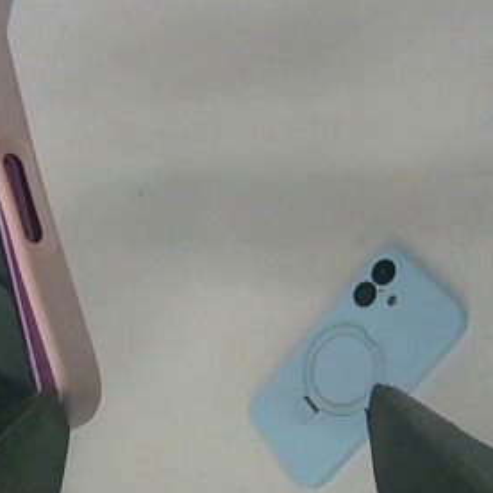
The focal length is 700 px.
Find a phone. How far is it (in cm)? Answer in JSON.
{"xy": [390, 327], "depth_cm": 40.9}
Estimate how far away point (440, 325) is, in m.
0.391
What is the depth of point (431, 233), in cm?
41.2
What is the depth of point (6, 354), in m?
0.158
